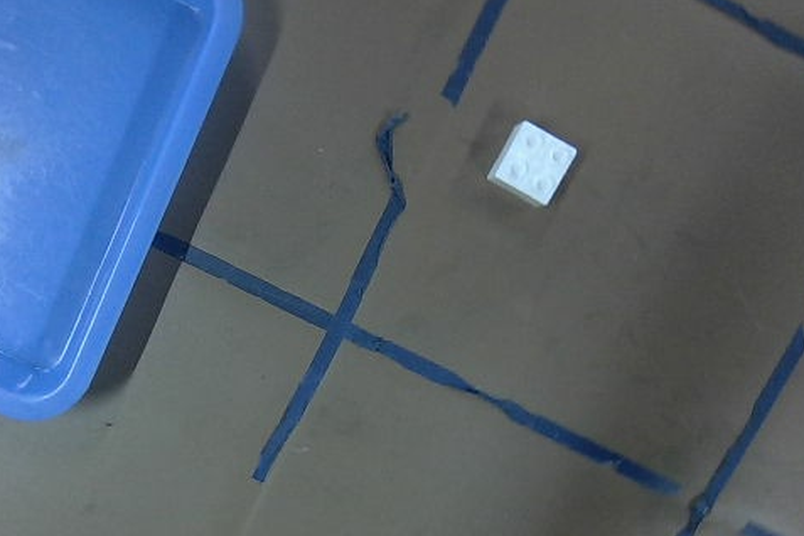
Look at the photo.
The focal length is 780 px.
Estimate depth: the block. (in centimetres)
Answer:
40.5cm
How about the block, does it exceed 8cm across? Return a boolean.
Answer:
False
